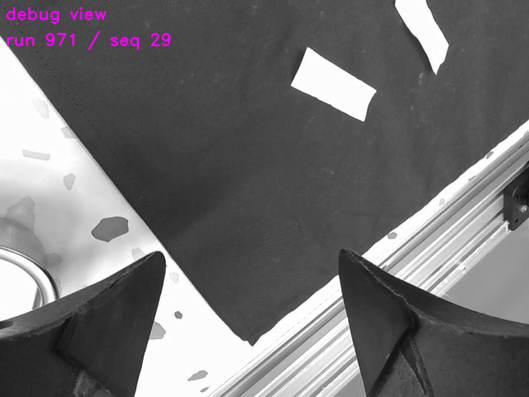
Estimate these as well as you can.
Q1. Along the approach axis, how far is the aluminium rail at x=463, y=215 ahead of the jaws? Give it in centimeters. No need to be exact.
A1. 14

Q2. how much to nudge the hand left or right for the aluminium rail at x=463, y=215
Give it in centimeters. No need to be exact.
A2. right 23

